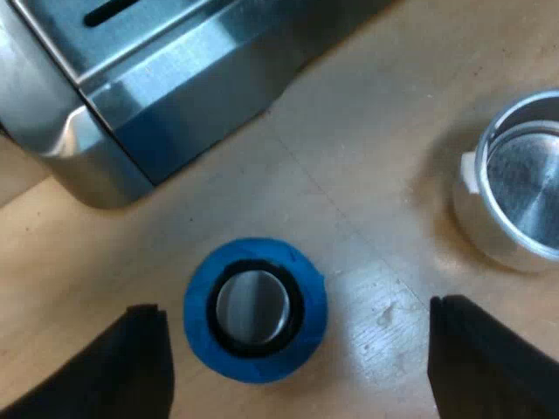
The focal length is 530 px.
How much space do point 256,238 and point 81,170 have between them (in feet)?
0.21

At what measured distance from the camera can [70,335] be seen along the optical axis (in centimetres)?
19.1

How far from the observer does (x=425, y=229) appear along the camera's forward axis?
206 millimetres

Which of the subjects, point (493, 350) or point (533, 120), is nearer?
point (493, 350)

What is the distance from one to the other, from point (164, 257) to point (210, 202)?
0.089 feet

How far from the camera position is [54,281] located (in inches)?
7.65

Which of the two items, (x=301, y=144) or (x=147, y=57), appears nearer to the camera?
(x=147, y=57)

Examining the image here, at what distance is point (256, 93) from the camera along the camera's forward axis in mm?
184

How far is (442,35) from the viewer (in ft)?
0.73

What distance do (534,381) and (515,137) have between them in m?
0.13

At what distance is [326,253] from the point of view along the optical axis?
20.2 cm

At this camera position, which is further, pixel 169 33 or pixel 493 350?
pixel 169 33

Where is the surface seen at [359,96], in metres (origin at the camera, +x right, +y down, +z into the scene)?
(0.029, -0.051, 0.215)

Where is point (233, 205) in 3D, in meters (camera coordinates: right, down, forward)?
(-0.020, -0.007, 0.204)

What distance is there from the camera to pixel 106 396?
8.6 cm

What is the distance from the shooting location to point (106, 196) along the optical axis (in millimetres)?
174
